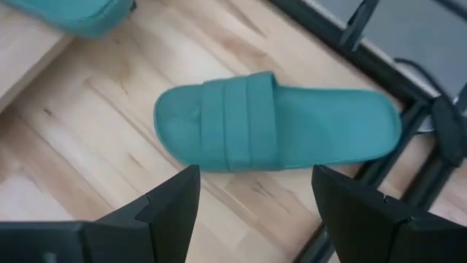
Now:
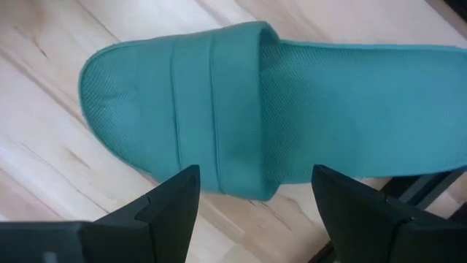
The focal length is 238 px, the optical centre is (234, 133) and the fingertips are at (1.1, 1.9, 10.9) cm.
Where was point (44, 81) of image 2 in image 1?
[123, 110]
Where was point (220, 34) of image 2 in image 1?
[250, 78]
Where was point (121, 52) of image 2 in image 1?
[182, 90]
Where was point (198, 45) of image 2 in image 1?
[239, 85]
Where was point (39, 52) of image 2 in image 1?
[123, 91]
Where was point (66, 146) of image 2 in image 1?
[128, 152]
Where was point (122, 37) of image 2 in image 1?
[178, 83]
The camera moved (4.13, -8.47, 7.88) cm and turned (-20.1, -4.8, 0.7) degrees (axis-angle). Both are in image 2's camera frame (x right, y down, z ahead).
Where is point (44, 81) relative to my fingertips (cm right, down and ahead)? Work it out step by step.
Match in image 1: (123, 110)
Lens distortion: small
With the camera's turn undone = (123, 110) rotated by (20.1, 4.8, -0.7) degrees = (136, 23)
Parallax in x = 136 - 44 = 92 px
Pixels from centre = 136 - 234 = -98 px
Depth = (focal length × move right - pixels from centre × move ahead) / parallax = (238 × 4.13 - (-98) × 7.88) / 92 = (982.94 - (-772.24)) / 92 = 1755.18 / 92 = 19.1 cm
Right of the camera ≈ -15.4 cm
Down from the camera ≈ -4.2 cm
Offset = (right, down, depth) - fingertips = (-15.4, -4.2, 19.1) - (1.1, 1.9, 10.9) = (-16.5, -6.1, 8.2) cm
Between the fingers? no
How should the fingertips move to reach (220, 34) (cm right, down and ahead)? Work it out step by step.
Match in image 1: (250, 78)
Lens distortion: small
With the camera's turn undone = (250, 78) rotated by (20.1, 4.8, -0.7) degrees = (273, -24)
Parallax in y = -24 - 34 = -58 px
Pixels from centre = -24 - 133 = -157 px
Depth = (focal length × move down - pixels from centre × move ahead) / parallax = (238 × (-8.47) - (-157) × 7.88) / (-58) = (-2015.86 - (-1237.16)) / (-58) = -778.7 / (-58) = 13.4 cm
Right of the camera = (x - centre x) × depth / focal length = (220 - 234) × 13.4 / 238 = -0.8 cm
Down from the camera = (y - centre y) × depth / focal length = (34 - 133) × 13.4 / 238 = -5.6 cm
Offset = (right, down, depth) - fingertips = (-0.8, -5.6, 13.4) - (1.1, 1.9, 10.9) = (-1.9, -7.5, 2.5) cm
Between the fingers? no
